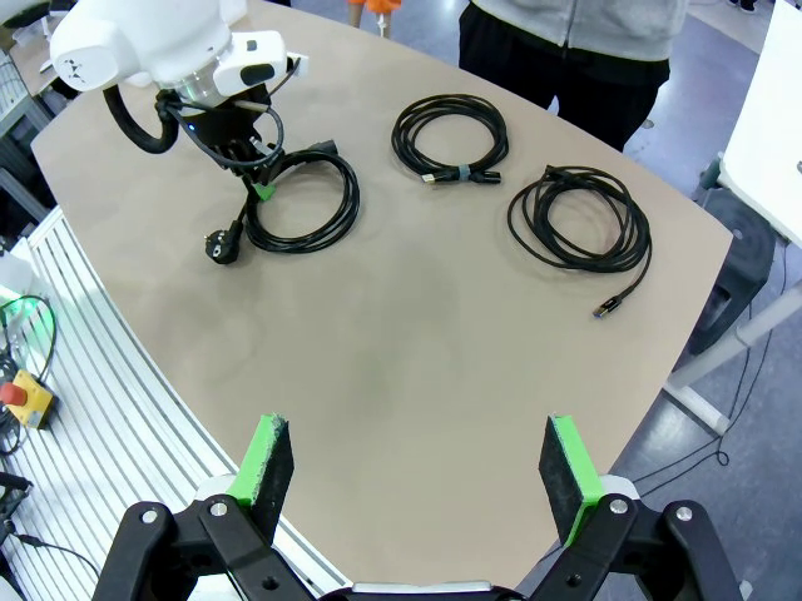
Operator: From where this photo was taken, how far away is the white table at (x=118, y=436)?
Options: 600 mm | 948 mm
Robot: 600 mm
